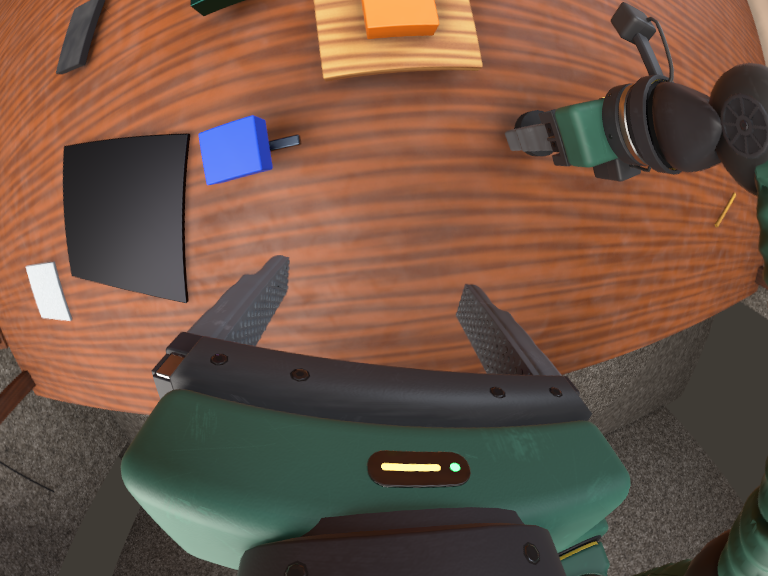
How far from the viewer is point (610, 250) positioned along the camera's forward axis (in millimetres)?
383

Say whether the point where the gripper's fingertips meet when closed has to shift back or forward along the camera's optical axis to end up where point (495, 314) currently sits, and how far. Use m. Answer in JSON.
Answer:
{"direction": "back", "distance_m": 0.039}

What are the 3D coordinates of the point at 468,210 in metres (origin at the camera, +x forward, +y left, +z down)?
(0.354, -0.105, -0.097)

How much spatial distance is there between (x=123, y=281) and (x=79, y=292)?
0.547 feet

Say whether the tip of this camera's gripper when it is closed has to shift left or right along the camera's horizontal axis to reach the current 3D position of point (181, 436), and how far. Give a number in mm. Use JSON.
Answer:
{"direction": "left", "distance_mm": 32}

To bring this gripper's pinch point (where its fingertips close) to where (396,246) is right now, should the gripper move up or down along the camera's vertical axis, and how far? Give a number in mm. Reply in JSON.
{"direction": "up", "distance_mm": 51}

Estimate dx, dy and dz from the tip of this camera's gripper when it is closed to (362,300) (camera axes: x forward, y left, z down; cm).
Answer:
(20.8, 2.4, 1.7)

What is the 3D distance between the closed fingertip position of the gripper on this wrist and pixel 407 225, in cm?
19.1

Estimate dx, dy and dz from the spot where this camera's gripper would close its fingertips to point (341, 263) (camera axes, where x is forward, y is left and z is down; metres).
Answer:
(0.187, 0.049, -0.031)

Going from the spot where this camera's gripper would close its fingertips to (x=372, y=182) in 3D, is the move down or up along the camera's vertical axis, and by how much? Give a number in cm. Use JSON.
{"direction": "up", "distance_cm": 12.3}

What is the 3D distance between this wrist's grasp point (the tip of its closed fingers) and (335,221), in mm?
192

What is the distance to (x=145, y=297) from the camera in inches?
14.71

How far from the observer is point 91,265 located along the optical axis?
33.5cm

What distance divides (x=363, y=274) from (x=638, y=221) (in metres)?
0.464

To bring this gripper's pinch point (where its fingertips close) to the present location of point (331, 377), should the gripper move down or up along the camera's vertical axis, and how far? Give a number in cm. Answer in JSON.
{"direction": "down", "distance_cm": 2.1}

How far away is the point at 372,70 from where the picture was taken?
0.811ft

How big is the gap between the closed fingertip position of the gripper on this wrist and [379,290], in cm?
20.4

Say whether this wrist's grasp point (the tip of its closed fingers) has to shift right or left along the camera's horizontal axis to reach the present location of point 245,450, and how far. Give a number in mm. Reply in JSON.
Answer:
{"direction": "left", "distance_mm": 19}

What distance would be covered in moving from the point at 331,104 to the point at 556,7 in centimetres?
36.0

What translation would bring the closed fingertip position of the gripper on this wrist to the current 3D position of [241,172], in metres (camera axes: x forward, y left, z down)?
(0.057, 0.128, -0.108)
